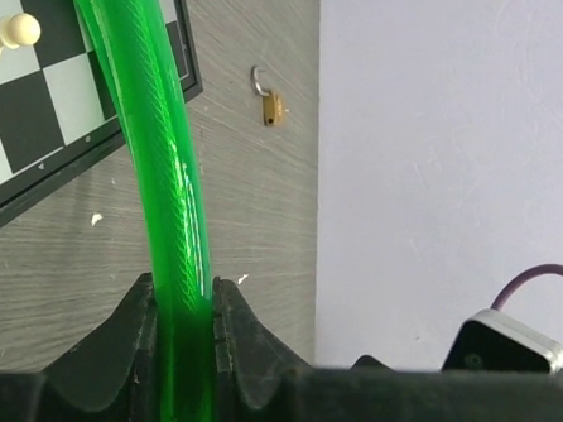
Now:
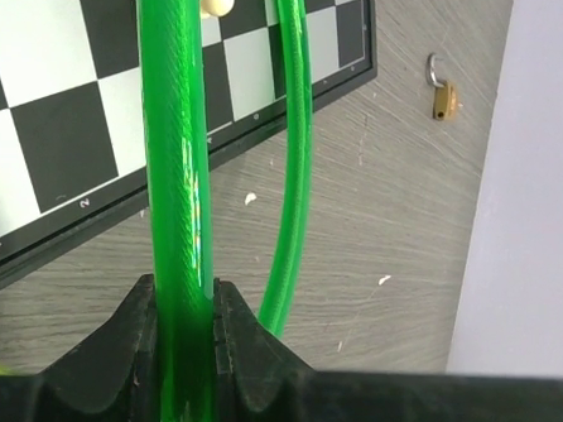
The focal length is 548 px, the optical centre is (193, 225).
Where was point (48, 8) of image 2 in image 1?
out of view
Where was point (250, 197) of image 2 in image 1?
[96, 218]
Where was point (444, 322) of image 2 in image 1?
[306, 310]
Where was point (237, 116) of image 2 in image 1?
[68, 140]
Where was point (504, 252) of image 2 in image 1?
[346, 237]
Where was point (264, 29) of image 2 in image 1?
[83, 55]
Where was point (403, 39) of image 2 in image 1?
[225, 55]
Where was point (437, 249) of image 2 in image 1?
[288, 243]
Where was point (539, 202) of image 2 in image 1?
[368, 189]
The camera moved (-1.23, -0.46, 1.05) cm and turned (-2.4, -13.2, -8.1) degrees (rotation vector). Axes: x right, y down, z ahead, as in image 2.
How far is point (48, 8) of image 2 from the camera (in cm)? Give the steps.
Match in image 1: out of view, so can't triangulate
Depth: about 16.7 cm
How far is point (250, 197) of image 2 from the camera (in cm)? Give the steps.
Match in image 1: (96, 218)
Lens distortion: small
Without the rotation = (96, 218) rotated by (2.4, 13.2, 8.1) degrees = (226, 191)
Shift in x = 226 - 250 = -24 px
Pixels from centre = 226 - 193 = 33 px
Depth = (focal length * move right - pixels from centre * move ahead) / shift = (548 * (-1.23) - 33 * 1.05) / (-24) = (-674.04 - 34.65) / (-24) = -708.69 / (-24) = 29.5 cm
